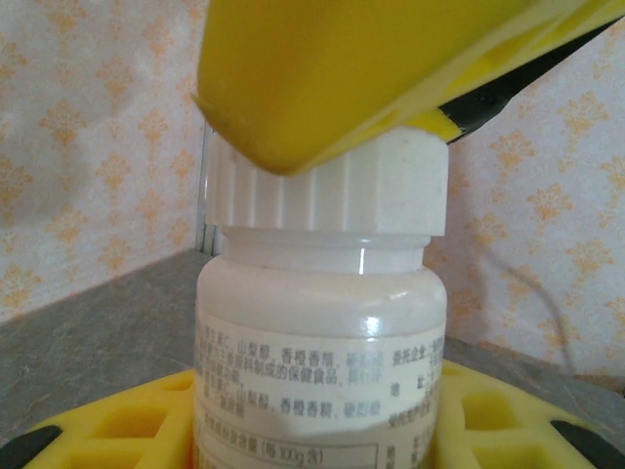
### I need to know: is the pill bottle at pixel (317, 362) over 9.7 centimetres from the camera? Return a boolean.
False

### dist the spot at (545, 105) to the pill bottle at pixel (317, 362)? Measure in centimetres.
59.9

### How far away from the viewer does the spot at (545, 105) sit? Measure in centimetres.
51.8

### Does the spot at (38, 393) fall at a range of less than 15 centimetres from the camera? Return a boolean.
False

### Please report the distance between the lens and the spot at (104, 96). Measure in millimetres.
489

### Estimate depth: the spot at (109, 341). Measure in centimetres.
43.6

